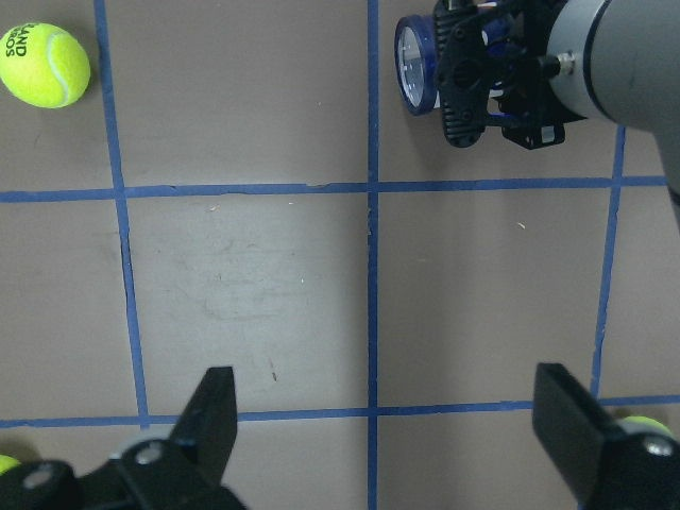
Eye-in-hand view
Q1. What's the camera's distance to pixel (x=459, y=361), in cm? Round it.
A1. approx. 52cm

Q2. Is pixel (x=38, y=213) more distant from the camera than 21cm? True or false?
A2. true

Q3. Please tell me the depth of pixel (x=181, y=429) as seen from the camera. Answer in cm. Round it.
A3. approx. 11cm

